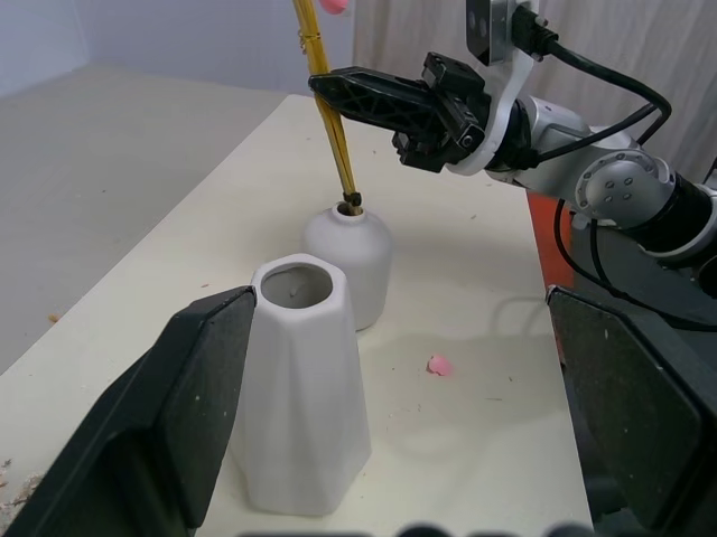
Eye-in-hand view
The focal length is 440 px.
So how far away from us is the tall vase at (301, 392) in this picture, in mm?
189 mm or so.
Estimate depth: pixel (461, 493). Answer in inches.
Roughly 10.0 in.
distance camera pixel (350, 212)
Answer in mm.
308 mm or so.
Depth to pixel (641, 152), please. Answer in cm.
I'd say 27.5 cm.
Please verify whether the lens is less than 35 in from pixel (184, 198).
yes
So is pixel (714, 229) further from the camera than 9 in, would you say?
yes
